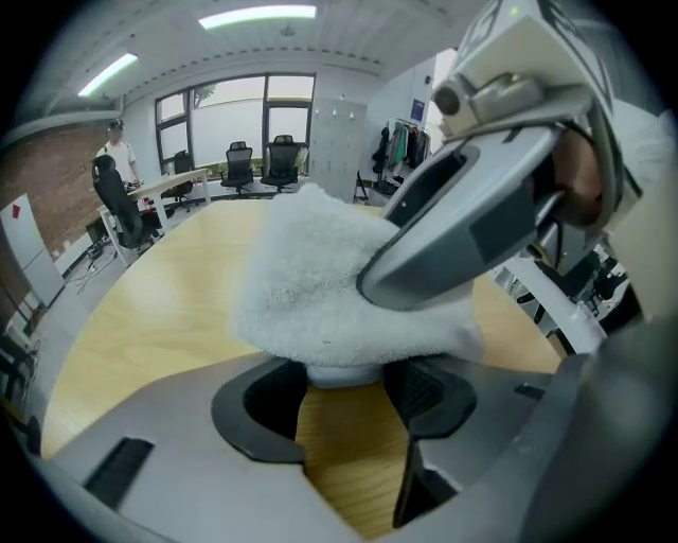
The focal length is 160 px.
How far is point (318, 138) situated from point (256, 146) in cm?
148.0

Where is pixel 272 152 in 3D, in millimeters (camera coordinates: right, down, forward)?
(-1136, -1947, 2162)

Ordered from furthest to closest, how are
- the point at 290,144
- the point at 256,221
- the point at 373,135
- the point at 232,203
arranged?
the point at 373,135, the point at 290,144, the point at 232,203, the point at 256,221

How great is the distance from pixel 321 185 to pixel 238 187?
60.61 inches

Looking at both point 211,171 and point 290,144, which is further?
point 211,171

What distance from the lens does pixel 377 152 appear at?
104.59 inches

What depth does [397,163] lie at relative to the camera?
2.703 metres

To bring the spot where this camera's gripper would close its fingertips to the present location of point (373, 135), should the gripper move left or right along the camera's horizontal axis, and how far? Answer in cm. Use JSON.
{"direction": "right", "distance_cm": 62.2}

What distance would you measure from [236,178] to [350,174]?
2.117m

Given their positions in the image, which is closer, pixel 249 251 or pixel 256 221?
pixel 249 251

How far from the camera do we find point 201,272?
0.153 meters

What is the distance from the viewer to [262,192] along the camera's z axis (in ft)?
9.294

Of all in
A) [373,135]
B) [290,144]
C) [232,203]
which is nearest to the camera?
[232,203]

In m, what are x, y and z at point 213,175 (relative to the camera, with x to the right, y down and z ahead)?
(-2.870, -2.118, 2.689)

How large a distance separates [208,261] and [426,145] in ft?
12.716

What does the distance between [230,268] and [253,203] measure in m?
0.289

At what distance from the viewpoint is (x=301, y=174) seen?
2983mm

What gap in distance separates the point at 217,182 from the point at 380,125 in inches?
137.75

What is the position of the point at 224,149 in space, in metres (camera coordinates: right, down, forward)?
(-2.493, -2.569, 2.434)

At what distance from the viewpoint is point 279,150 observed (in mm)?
2162

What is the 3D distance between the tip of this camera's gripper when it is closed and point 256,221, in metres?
0.288

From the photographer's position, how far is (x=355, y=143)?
233.3 cm

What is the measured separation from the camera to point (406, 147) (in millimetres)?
2470

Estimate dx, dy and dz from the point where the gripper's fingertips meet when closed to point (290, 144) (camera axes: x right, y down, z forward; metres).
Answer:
(-0.840, -2.108, 2.045)

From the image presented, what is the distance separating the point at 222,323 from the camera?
0.365 feet
